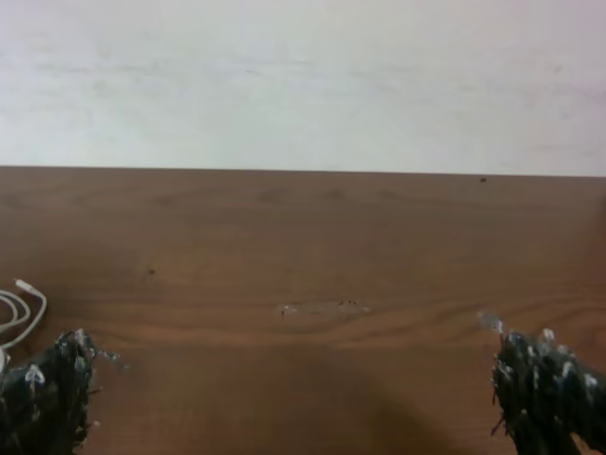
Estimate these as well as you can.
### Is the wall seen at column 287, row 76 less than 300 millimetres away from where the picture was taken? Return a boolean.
false

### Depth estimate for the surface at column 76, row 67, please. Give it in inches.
20.5 inches

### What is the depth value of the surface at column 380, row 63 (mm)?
554 millimetres

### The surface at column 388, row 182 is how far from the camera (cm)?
60.9 centimetres

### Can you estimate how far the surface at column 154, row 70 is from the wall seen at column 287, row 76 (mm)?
177 millimetres

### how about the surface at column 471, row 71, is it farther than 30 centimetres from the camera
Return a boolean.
true

